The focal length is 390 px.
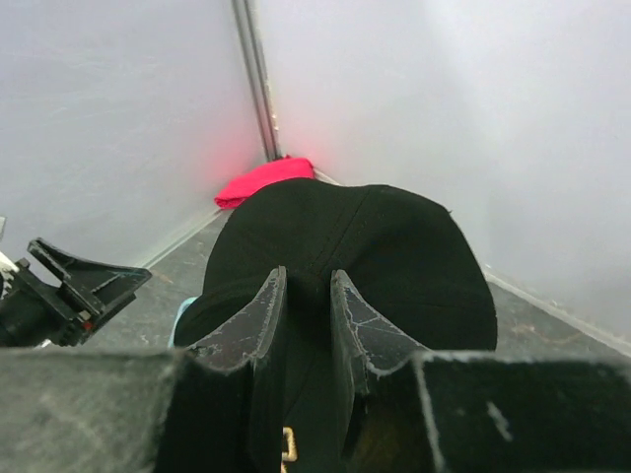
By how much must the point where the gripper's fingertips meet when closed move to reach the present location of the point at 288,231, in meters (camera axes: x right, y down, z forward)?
(-0.011, -0.020, 0.035)

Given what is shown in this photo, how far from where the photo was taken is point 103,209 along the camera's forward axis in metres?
0.721

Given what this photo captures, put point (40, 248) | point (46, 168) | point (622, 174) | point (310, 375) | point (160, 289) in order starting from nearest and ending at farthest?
point (310, 375)
point (40, 248)
point (622, 174)
point (46, 168)
point (160, 289)

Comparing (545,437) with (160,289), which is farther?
(160,289)

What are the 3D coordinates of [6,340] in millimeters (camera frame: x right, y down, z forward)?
(-279, 93, 344)

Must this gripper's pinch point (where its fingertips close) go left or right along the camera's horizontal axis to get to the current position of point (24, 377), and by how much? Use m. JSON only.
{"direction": "left", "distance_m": 0.023}

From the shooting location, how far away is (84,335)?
1.301 feet

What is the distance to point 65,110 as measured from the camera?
59.8cm

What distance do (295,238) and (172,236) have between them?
0.706 meters

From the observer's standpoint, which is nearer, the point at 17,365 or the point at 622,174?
the point at 17,365

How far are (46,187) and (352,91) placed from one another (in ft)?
1.768

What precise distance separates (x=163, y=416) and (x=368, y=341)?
0.055 m

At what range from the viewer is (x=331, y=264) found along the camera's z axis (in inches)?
6.48

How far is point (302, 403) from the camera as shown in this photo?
15.6 cm

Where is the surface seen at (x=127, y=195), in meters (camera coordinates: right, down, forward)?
(-0.365, -0.082, 0.745)

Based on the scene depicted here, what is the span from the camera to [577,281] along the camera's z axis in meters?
0.563

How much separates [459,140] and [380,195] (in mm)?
437

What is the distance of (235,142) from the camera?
2.892ft

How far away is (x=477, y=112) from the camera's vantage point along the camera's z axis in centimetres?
52.2

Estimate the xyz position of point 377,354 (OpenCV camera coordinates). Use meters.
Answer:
(0.012, 0.022, 0.072)

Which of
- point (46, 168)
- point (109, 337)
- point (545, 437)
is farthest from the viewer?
point (109, 337)

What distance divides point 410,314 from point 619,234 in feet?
1.518

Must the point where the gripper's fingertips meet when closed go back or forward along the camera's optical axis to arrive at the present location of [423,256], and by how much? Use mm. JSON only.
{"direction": "forward", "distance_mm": 35}

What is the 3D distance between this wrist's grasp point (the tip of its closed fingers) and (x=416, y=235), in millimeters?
65

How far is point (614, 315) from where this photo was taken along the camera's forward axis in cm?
55.5

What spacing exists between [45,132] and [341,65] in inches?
19.09
